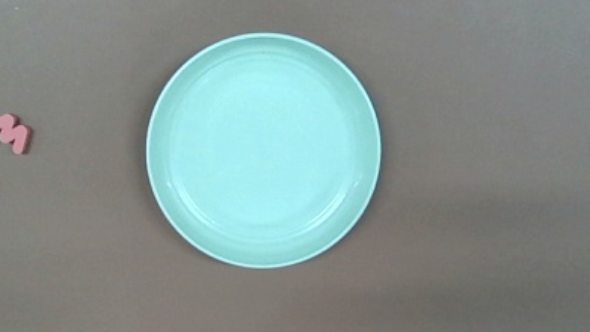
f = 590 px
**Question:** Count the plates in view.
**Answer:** One plate

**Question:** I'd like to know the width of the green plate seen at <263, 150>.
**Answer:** It measures about 20 cm.

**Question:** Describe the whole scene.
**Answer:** A round, pale mint-green plate with a raised rim sits on a plain brownish-grey surface, seen from above. At the left edge, a small pink piece with a wavy shape, like a letter, is partly cut off by the frame.

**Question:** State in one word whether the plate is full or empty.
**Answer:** Empty

